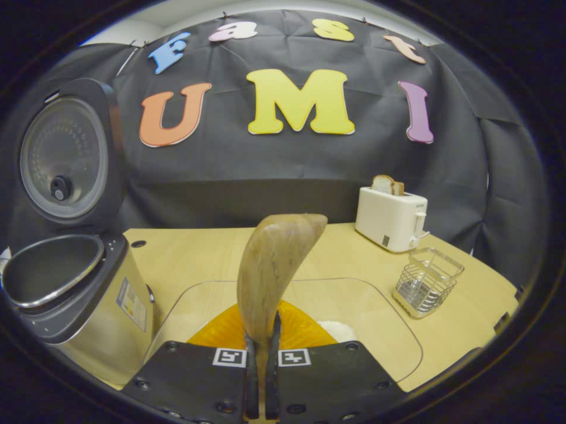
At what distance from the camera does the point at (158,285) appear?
29 centimetres
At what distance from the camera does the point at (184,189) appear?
66 centimetres
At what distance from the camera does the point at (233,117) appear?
60 centimetres
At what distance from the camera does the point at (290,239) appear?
8 centimetres
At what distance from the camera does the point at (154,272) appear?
33 centimetres
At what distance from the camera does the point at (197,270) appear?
36 centimetres
